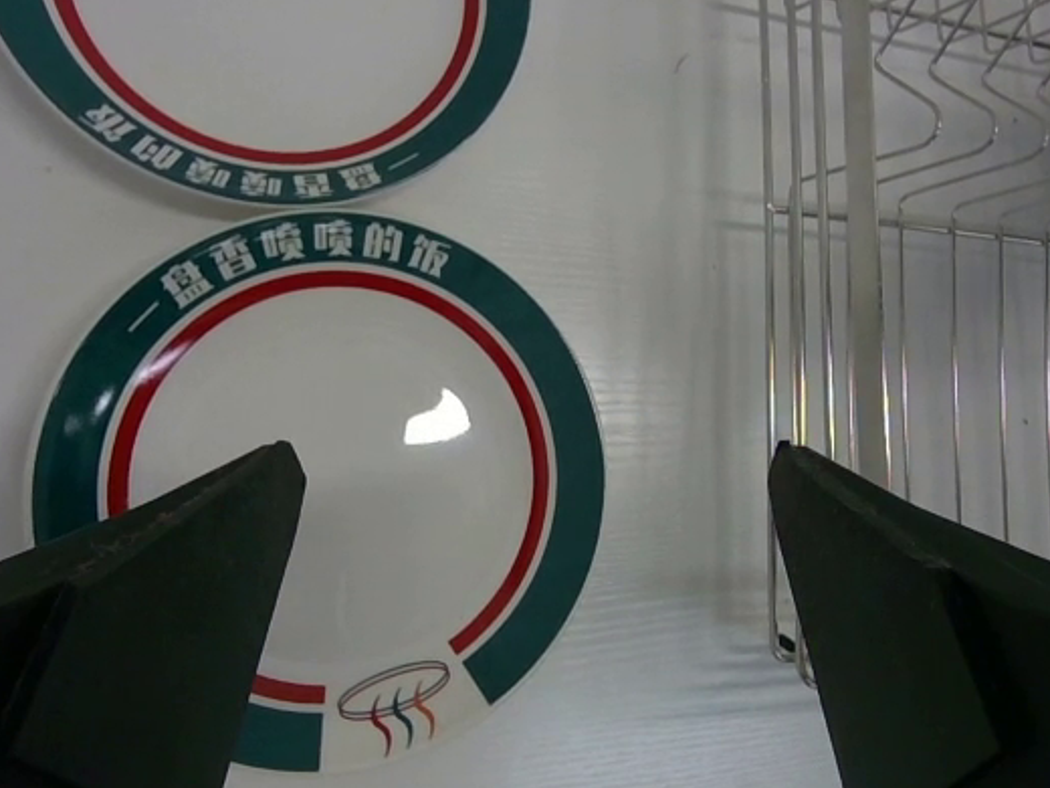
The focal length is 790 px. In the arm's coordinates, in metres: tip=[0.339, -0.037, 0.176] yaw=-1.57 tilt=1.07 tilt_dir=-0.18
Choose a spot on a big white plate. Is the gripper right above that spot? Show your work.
Big white plate: pixel (354, 338)
Where the gripper would land: (415, 482)
Error right in the image: about -0.025 m
Error up in the image: about 0.054 m
Image right, in the arm's axes = (cos(yaw), sin(yaw)) = (cos(-1.57), sin(-1.57)) = (0.001, -1.000)
Image up, in the arm's axes = (-sin(yaw), cos(yaw)) = (1.000, 0.001)
Move = error right * image right + error up * image up = -0.025 * (0.001, -1.000) + 0.054 * (1.000, 0.001) = (0.054, 0.025) m
Goal = tip + move = (0.339, -0.037) + (0.054, 0.025) = (0.393, -0.012) m
Distance to move = sqrt(0.054^2 + 0.025^2) = 0.060 m
Lined up (within 0.02 m)? 0.060 >= 0.02, so no
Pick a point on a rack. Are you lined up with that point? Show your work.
Rack: pixel (974, 348)
Where the gripper would land: (415, 482)
Error right in the image: about 0.279 m
Error up in the image: about 0.066 m
Image right, in the arm's axes = (cos(yaw), sin(yaw)) = (cos(-1.57), sin(-1.57)) = (0.001, -1.000)
Image up, in the arm's axes = (-sin(yaw), cos(yaw)) = (1.000, 0.001)
Move = error right * image right + error up * image up = 0.279 * (0.001, -1.000) + 0.066 * (1.000, 0.001) = (0.066, -0.279) m
Goal = tip + move = (0.339, -0.037) + (0.066, -0.279) = (0.405, -0.316) m
Distance to move = sqrt(0.066^2 + (-0.279)^2) = 0.287 m
Lined up (within 0.02 m)? 0.287 >= 0.02, so no
